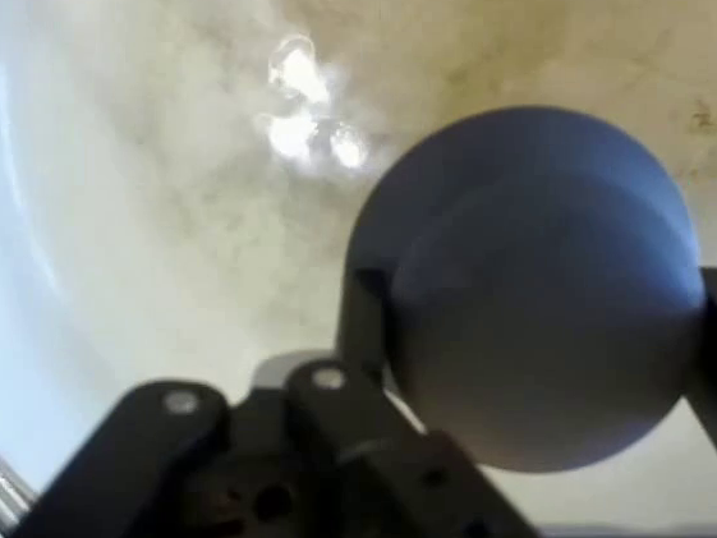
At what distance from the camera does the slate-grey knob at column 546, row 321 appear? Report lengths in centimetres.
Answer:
14.8 cm
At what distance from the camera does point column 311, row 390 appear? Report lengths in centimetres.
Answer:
12.2 cm
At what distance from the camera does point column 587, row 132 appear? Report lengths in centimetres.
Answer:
15.7 cm
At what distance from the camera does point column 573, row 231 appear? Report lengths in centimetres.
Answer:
14.7 cm
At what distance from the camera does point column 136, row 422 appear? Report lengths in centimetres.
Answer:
11.3 cm
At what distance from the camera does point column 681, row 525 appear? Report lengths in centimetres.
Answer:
22.3 cm
